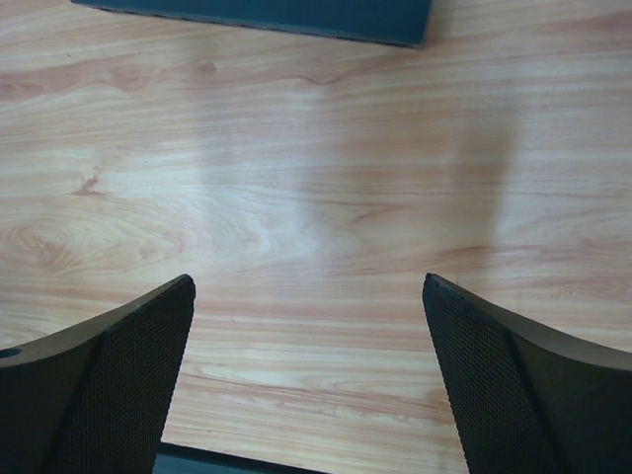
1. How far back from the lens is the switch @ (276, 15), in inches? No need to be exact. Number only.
6
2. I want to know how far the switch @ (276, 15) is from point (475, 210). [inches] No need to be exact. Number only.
5
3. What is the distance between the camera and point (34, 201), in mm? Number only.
254
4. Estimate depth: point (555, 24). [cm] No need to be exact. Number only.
15
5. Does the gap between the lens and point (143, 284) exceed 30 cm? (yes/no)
No
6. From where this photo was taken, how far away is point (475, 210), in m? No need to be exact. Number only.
0.18
